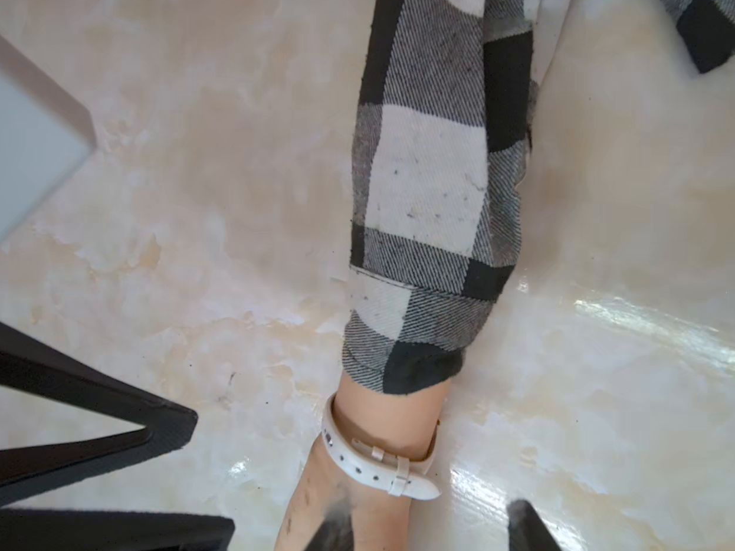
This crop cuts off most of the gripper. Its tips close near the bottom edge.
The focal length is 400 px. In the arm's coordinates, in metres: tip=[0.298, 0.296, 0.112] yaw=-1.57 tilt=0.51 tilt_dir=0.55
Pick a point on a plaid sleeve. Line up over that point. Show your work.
Plaid sleeve: at (732, 1)
Where the gripper would land: (482, 414)
Gap right in the picture: about 0.088 m
Gap up in the picture: about 0.148 m
Picture right, in the arm's axes = (cos(yaw), sin(yaw)) = (cos(-1.57), sin(-1.57)) = (0.001, -1.000)
Picture up, in the arm's axes = (-sin(yaw), cos(yaw)) = (1.000, 0.001)
Move = gap right * picture right + gap up * picture up = 0.088 * (0.001, -1.000) + 0.148 * (1.000, 0.001) = (0.148, -0.088) m
Target = tip + move = (0.298, 0.296) + (0.148, -0.088) = (0.446, 0.208) m
Length of the move = sqrt(0.148^2 + (-0.088)^2) = 0.172 m
Lined up before moving (within 0.02 m)? 0.172 >= 0.02, so no
